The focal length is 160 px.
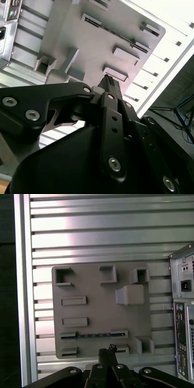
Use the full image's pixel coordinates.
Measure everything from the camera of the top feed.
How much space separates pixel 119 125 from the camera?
0.093 metres

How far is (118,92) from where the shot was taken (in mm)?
146

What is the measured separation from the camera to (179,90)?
1272 mm

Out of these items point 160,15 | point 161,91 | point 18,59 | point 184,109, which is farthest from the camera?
point 184,109

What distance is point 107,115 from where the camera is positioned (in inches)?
3.75

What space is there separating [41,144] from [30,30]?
0.342 m

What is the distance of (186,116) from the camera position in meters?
1.339

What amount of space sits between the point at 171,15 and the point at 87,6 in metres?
0.161

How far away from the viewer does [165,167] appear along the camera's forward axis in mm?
76

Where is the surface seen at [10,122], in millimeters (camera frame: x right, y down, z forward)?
(-38, 11, 71)

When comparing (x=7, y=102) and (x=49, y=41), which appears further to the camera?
(x=49, y=41)

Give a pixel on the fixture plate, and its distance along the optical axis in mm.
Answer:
[90, 44], 332 mm

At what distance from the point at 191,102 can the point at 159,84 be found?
107.4 centimetres

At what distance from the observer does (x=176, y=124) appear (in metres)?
1.104

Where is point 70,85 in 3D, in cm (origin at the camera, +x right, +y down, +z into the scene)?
(-1.8, -0.8, 11.3)

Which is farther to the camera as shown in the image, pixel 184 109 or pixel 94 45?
pixel 184 109

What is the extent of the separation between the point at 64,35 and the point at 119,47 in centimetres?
11.6

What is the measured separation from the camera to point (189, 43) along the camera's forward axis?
1.081 ft
